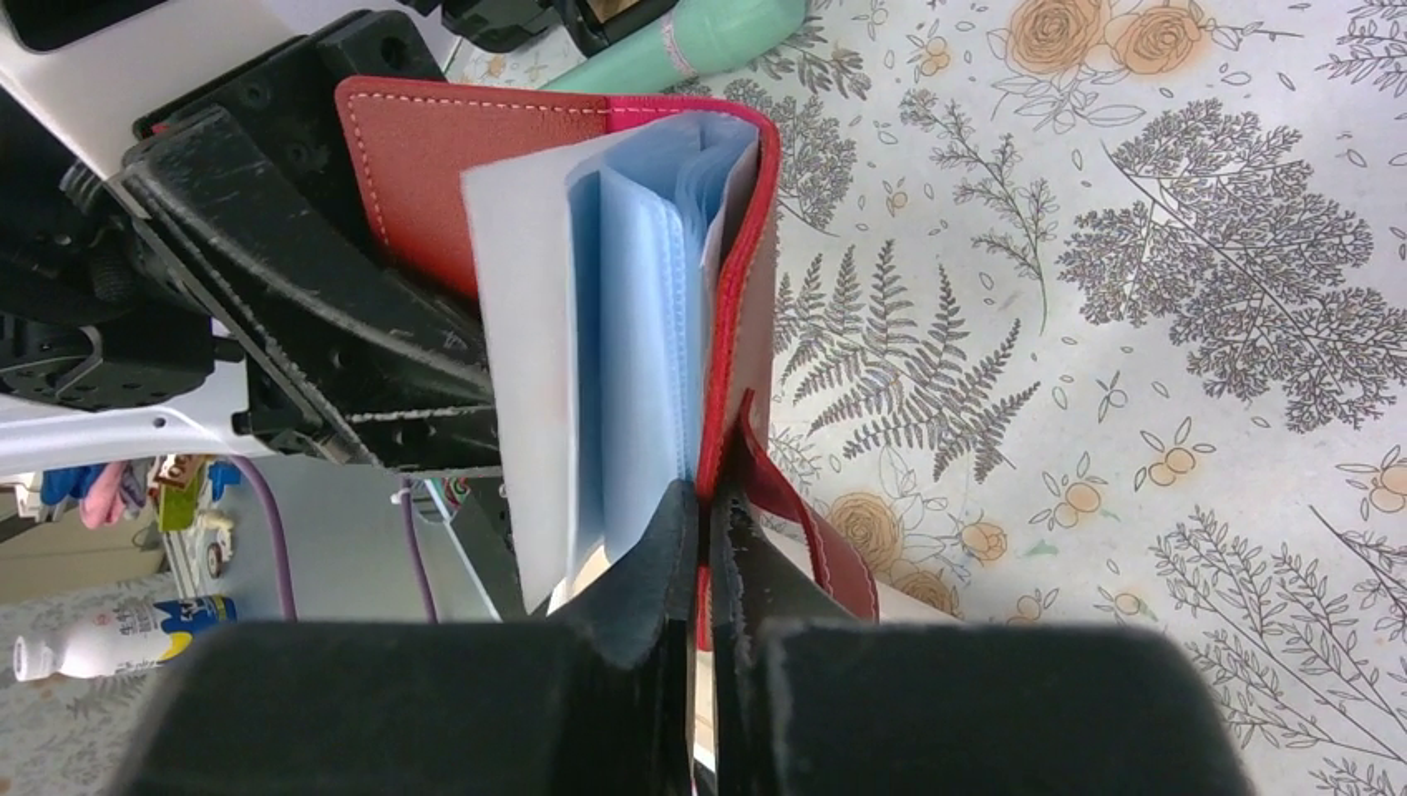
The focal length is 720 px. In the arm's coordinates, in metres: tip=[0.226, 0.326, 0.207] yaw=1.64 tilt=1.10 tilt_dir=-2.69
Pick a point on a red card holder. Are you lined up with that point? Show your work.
Red card holder: pixel (427, 131)
Going straight down, the gripper lands at: (986, 483)
Gap right in the image ≈ -0.045 m
Gap up in the image ≈ 0.077 m
Image right, in the arm's axes = (cos(yaw), sin(yaw)) = (cos(1.64), sin(1.64)) = (-0.069, 0.998)
Image up, in the arm's axes = (-sin(yaw), cos(yaw)) = (-0.998, -0.069)
Move = gap right · image right + gap up · image up = -0.045 · (-0.069, 0.998) + 0.077 · (-0.998, -0.069) = (-0.074, -0.050) m
Goal = tip + move = (0.226, 0.326) + (-0.074, -0.050) = (0.152, 0.276) m
Distance to move = √((-0.074)² + (-0.050)²) = 0.089 m
Lined up (within 0.02 m)? 0.089 ≥ 0.02, so no
